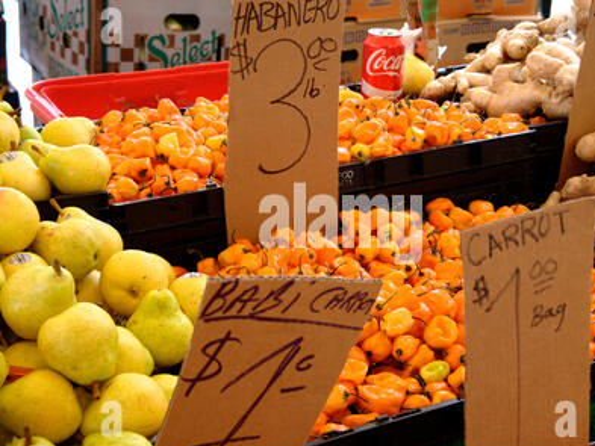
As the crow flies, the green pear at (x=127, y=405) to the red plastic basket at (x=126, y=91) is 3ft.
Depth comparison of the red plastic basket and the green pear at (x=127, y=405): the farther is the red plastic basket.
